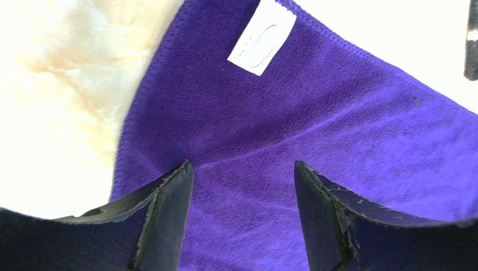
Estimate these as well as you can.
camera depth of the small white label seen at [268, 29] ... 5.1 inches
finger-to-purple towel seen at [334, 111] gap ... 3.1 inches
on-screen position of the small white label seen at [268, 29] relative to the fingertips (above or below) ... Above
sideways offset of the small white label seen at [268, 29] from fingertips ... Right: 0.5 inches
